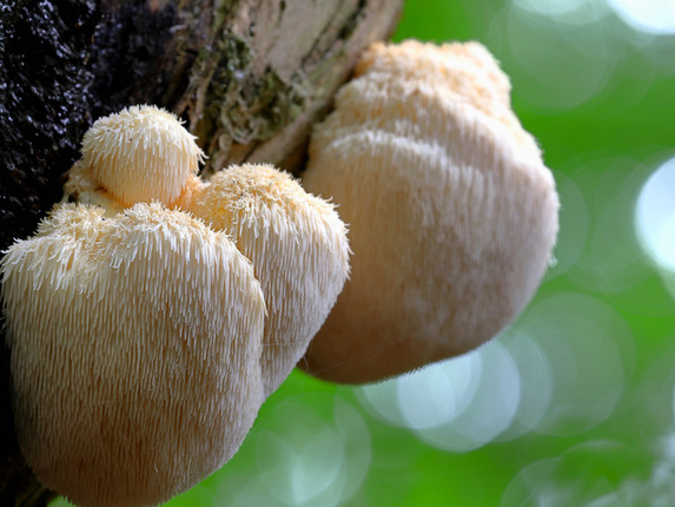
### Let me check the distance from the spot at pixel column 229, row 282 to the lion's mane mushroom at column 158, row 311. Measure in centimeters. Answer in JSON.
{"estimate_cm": 2.6}

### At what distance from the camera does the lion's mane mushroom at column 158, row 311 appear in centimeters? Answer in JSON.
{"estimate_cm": 30.2}

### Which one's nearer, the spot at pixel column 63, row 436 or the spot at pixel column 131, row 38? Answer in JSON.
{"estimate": "spot at pixel column 63, row 436"}

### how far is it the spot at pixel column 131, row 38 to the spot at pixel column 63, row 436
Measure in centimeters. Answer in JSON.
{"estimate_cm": 16.5}

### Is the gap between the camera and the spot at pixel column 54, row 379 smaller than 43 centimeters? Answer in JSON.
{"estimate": true}

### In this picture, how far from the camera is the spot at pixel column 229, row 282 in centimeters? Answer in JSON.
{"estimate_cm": 30.6}

